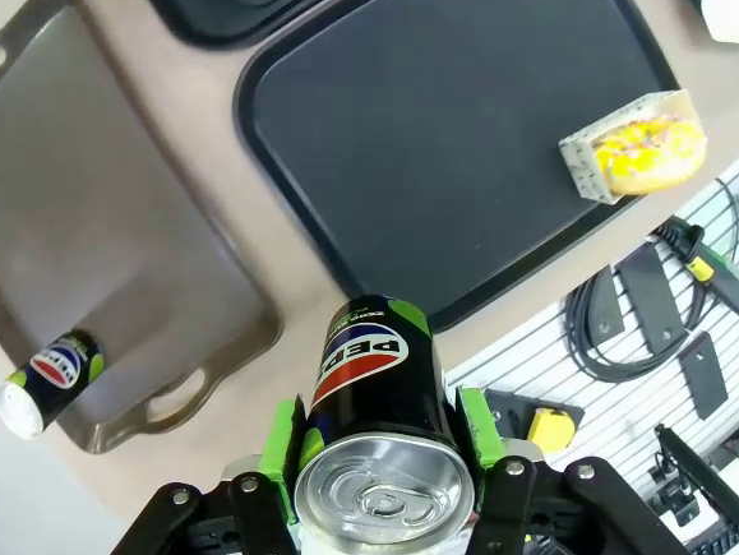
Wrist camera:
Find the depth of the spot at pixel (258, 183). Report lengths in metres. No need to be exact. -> About 0.35 metres
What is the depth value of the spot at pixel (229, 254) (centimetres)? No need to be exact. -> About 36 centimetres
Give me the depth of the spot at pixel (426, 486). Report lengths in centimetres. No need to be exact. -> About 11 centimetres
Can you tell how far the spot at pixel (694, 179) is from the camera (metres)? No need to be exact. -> About 0.35 metres
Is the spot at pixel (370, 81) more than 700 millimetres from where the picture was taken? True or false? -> False
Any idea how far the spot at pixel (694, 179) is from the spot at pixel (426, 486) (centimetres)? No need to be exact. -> About 41 centimetres
